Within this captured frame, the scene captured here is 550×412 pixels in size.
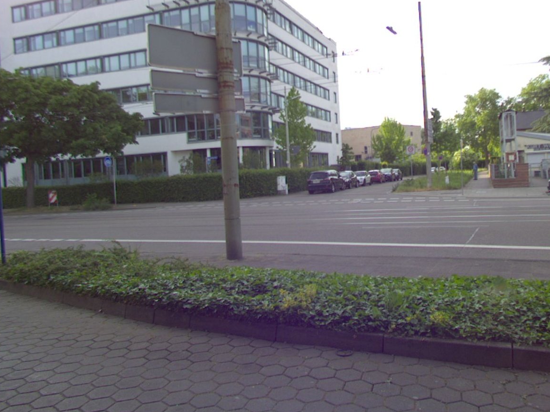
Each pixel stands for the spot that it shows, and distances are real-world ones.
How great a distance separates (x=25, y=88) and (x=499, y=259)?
101 feet

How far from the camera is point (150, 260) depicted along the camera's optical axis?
10.7 metres

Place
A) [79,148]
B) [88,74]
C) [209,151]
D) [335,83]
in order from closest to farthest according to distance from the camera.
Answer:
[79,148] < [209,151] < [88,74] < [335,83]

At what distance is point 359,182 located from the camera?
43.1m

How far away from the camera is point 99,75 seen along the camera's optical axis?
4637cm

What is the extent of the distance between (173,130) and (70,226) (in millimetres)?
23440

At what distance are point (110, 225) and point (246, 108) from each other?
12691 millimetres

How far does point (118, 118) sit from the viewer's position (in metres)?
33.7

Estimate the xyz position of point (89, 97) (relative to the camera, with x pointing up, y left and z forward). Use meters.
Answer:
(6.90, 11.94, 32.07)

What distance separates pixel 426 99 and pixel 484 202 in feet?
35.9

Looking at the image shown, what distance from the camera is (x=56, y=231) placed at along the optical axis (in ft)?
64.4

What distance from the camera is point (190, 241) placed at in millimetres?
13935

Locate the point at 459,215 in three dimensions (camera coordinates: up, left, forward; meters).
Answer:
(-0.31, -6.24, 15.45)

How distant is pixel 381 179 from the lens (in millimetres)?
50605

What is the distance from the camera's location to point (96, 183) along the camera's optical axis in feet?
144

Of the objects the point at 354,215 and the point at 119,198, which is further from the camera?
the point at 119,198

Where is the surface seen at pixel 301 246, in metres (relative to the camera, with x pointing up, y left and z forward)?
(-0.93, -0.64, 11.36)

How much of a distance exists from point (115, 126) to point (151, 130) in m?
14.7

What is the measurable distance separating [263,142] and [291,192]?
8.30 m

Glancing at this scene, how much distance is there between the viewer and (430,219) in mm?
14636

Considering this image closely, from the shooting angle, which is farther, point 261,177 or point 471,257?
point 261,177

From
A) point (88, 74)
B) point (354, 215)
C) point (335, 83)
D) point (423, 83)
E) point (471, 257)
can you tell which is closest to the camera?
point (471, 257)

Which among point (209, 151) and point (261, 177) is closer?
point (261, 177)
